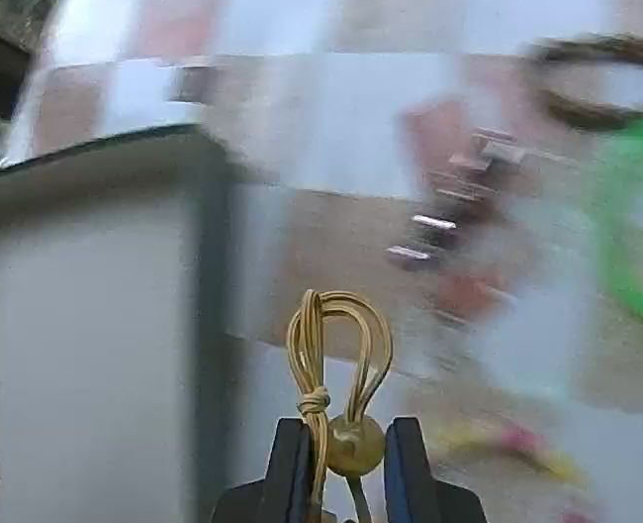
what is distance of the spot at (188, 95) to the camera -> 293 mm
What's the camera's distance to the spot at (413, 395)? -> 220 mm
closest to cam between the spot at (448, 188) and the spot at (159, 292)? -> the spot at (448, 188)
depth from camera for the spot at (384, 260) -> 236 mm
does the spot at (286, 118) exceed 400 mm in distance from the camera -> no
